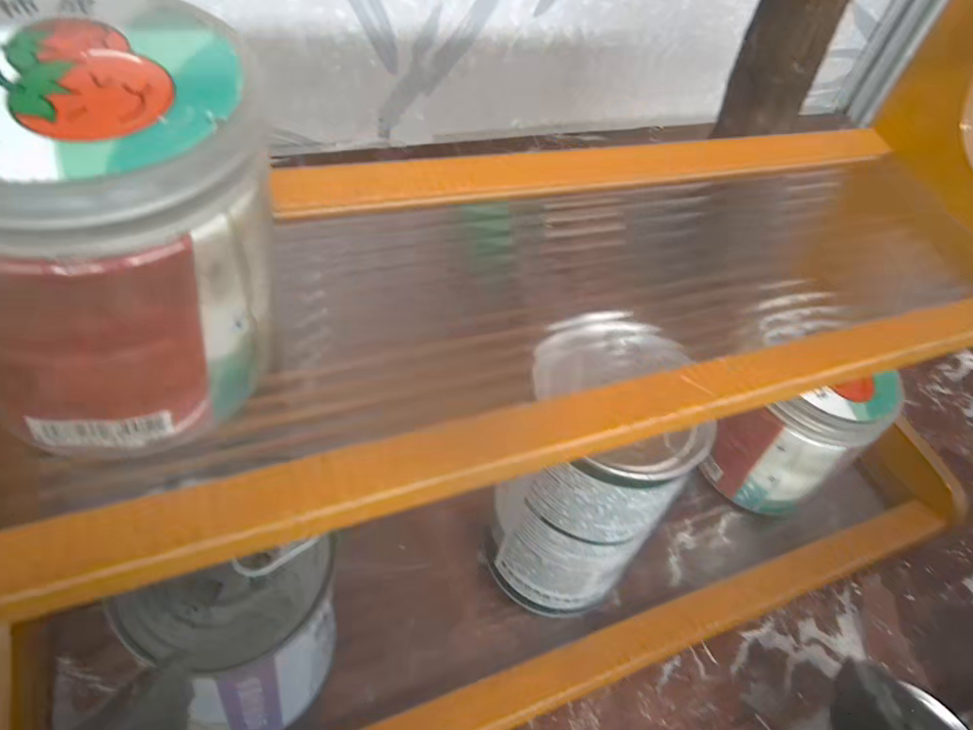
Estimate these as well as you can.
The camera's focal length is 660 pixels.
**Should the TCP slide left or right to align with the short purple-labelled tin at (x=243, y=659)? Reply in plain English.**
Relative to the gripper, the short purple-labelled tin at (x=243, y=659) is on the left.

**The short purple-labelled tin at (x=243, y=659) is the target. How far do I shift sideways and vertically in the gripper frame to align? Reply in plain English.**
To center the short purple-labelled tin at (x=243, y=659) on the tool axis, the gripper moves 82mm left and 94mm down.

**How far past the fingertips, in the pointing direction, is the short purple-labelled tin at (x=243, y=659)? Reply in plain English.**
Counting only the direction the gripper points, the short purple-labelled tin at (x=243, y=659) is ahead of the jaw tips by 79mm.

